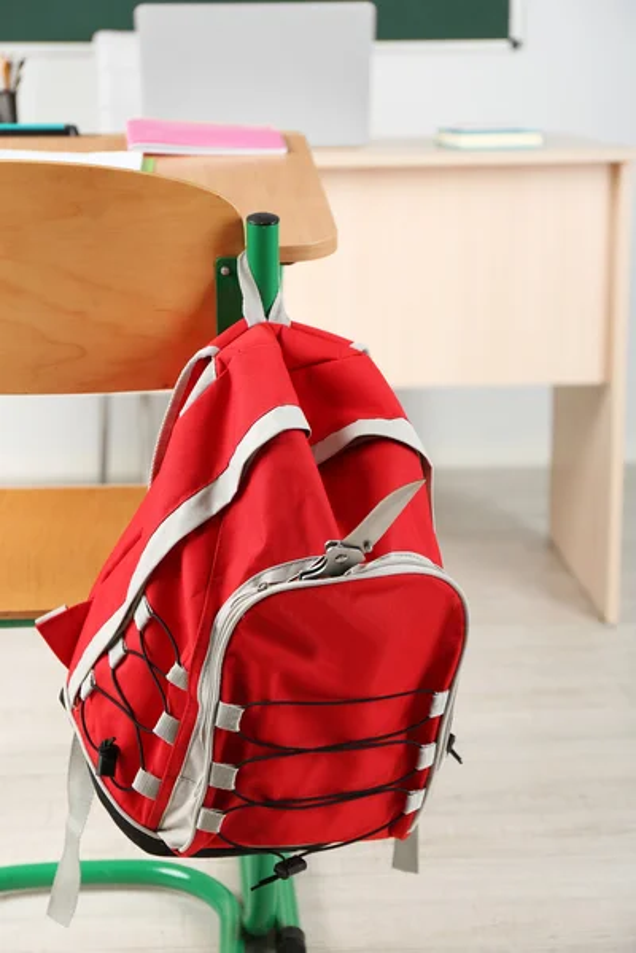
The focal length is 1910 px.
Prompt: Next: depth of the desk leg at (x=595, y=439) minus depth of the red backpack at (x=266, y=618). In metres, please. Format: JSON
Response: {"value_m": 1.57}

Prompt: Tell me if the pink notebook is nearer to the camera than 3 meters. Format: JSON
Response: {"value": true}

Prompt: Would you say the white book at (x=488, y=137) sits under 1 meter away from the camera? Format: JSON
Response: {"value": false}

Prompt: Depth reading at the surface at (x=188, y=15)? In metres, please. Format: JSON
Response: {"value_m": 2.80}

